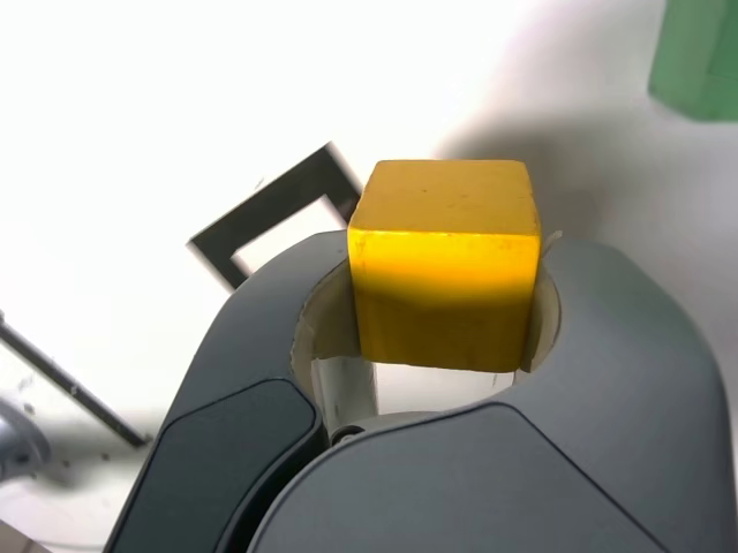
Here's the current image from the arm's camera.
[request] How wide is the yellow cube at <444, 262>, so I know how far to open the claw?
Options: 6.1cm | 14.8cm | 3.9cm | 9.5cm
[reply] 3.9cm
[request] For this image, determine the depth of the yellow cube at <444, 262>.
Options: 9.3cm | 19.9cm
[reply] 9.3cm
